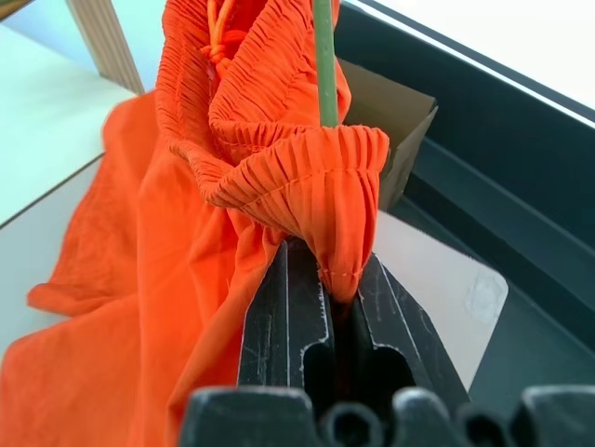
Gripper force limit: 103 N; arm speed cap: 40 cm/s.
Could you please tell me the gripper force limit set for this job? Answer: The gripper force limit is 103 N.
Which one is more distant from the lens: pixel 263,30 or pixel 474,411? Format: JSON Answer: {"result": "pixel 263,30"}
Camera-to-shorts located at 271,168 range in mm? Format: JSON Answer: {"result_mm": 68}
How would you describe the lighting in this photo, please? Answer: Bright, with a washed-out background.
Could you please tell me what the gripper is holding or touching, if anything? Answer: The gripper is holding the gathered, elastic edge of an orange piece of fabric.
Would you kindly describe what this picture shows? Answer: A black gripper pinches the gathered edge of a bright orange garment beside an upright green rod, with pale surfaces, a cardboard box and a dark ledge behind.
